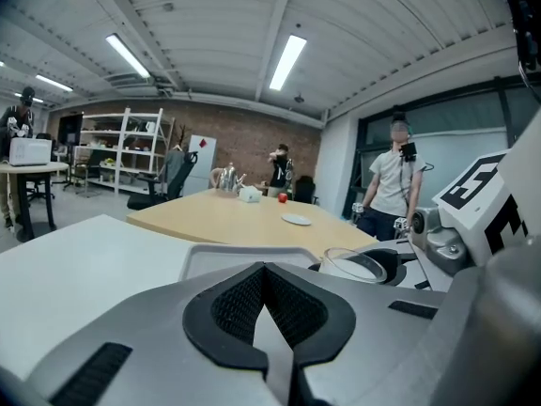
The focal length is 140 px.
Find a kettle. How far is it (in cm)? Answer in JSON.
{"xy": [229, 183], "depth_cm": 95.8}
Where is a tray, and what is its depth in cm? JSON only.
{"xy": [204, 258], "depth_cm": 22.6}
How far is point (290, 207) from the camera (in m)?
1.035
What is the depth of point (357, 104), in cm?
212.2
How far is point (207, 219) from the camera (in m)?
0.476
